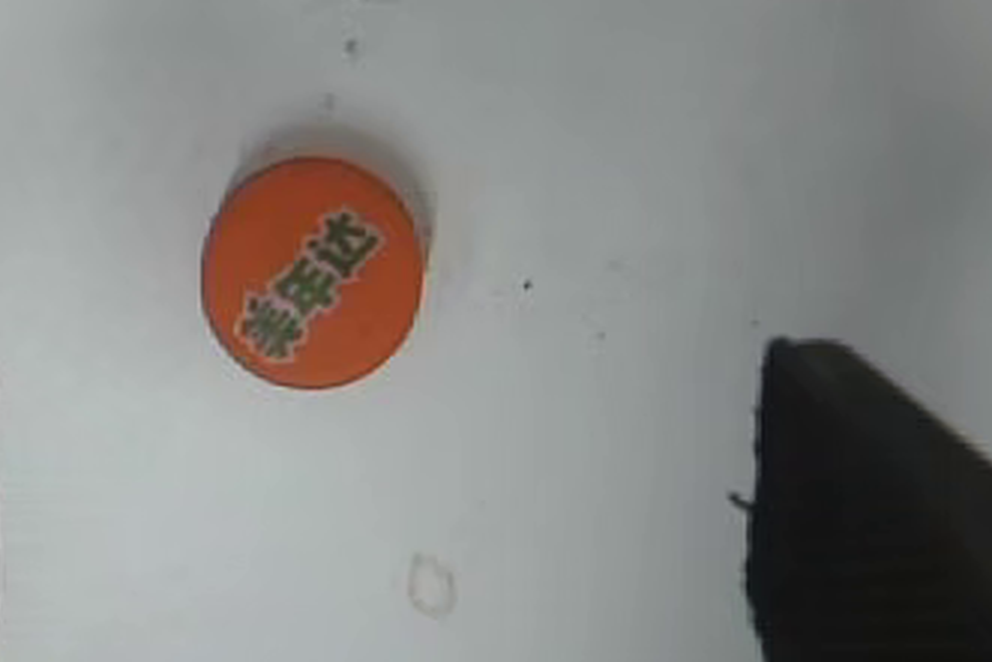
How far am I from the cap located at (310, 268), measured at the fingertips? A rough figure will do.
2 inches
